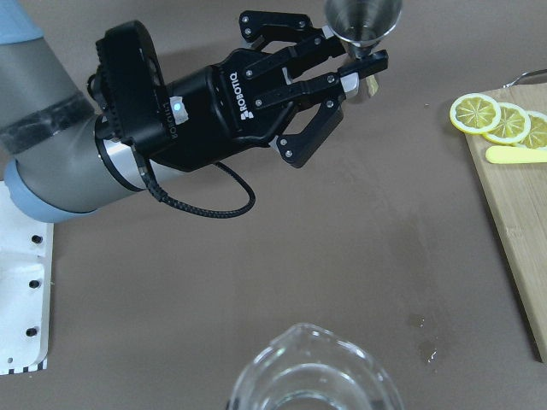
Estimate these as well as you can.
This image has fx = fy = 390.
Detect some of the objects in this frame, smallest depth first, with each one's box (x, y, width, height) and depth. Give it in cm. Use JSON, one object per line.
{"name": "wooden cutting board", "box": [466, 84, 81, 278], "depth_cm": 46.5}
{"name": "yellow knife", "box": [485, 146, 62, 18], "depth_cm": 47.4}
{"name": "lemon slice", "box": [483, 102, 48, 42], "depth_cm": 48.2}
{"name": "lemon slice", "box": [450, 93, 51, 41], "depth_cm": 49.6}

